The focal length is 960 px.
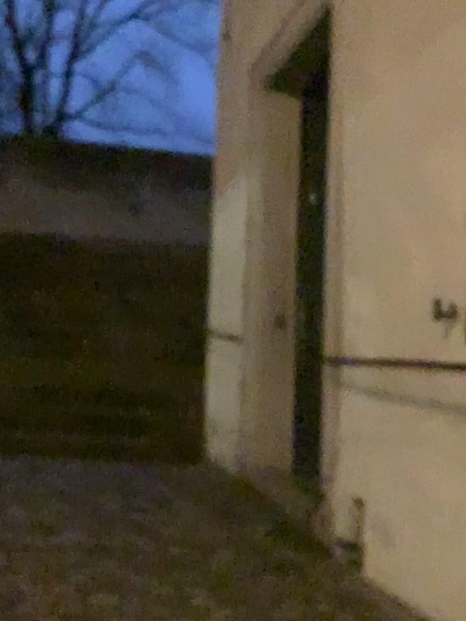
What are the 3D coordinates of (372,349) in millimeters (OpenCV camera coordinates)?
(498, 140, 3456)

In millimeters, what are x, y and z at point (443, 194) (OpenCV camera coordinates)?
(650, -359, 3018)

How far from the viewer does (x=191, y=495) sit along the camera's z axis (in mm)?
4415

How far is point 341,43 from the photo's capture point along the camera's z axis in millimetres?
3915

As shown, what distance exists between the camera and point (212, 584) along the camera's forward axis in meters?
3.06

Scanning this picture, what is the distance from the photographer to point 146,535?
3.62 metres

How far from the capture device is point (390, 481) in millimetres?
3205

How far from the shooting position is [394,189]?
11.1 ft

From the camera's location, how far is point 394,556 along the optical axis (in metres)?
3.12

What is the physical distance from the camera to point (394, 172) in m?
3.39

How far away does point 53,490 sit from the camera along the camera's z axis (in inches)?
169
